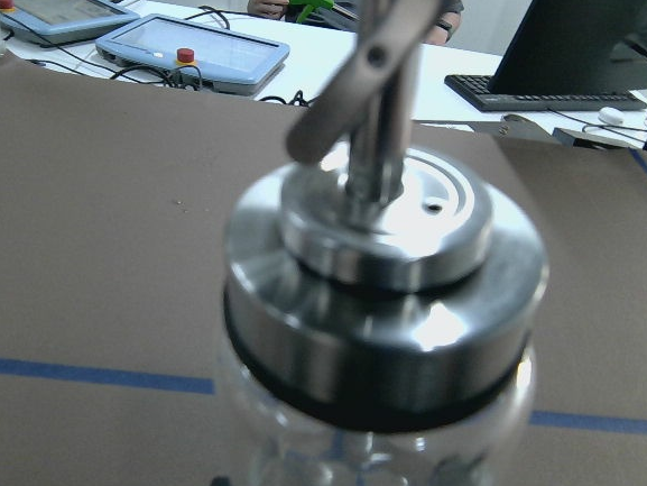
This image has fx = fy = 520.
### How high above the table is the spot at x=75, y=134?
The spot at x=75, y=134 is 0 cm above the table.

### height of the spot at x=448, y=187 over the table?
Measured up from the table, the spot at x=448, y=187 is at 18 cm.

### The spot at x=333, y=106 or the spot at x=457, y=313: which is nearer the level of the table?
Of the spot at x=333, y=106 and the spot at x=457, y=313, the spot at x=457, y=313 is lower.

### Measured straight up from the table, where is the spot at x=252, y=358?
The spot at x=252, y=358 is 13 cm above the table.

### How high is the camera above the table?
The camera is 27 cm above the table.

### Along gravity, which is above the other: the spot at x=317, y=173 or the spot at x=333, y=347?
Of the spot at x=317, y=173 and the spot at x=333, y=347, the spot at x=317, y=173 is higher.

